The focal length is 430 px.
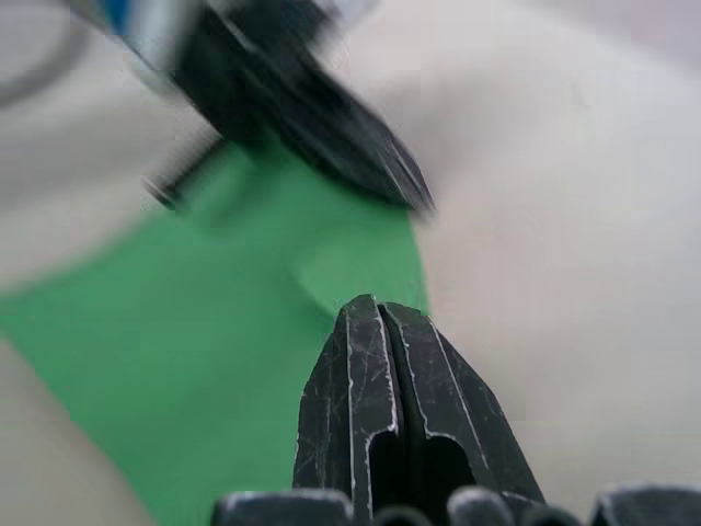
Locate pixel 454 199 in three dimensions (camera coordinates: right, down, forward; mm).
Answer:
(42, -25, 177)

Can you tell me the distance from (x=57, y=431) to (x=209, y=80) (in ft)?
0.426

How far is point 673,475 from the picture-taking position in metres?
0.116

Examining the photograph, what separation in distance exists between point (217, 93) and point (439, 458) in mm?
143

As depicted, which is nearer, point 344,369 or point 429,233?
point 344,369

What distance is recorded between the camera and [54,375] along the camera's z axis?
153 mm

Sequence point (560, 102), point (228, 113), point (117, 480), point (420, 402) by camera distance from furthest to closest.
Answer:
point (560, 102)
point (228, 113)
point (117, 480)
point (420, 402)

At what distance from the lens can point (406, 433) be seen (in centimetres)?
6.1

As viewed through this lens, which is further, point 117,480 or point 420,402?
point 117,480

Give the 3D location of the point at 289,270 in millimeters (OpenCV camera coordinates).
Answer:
(-24, 3, 167)

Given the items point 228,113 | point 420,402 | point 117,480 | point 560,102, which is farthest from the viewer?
point 560,102

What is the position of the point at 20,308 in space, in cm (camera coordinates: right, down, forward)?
(-13.3, 1.9, 17.1)

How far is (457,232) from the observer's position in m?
0.167

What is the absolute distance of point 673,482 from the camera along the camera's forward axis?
0.115 metres

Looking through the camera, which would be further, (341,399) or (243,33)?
(243,33)

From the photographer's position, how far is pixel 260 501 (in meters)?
0.046

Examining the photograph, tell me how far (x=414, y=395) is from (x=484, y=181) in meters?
0.137

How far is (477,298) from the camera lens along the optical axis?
15.1 cm

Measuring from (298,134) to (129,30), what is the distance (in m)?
0.067

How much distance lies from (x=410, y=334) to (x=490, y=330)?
3.10 inches

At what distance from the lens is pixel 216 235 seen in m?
0.179

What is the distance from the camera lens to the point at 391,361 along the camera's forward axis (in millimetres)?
70

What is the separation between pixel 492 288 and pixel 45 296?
0.176 metres
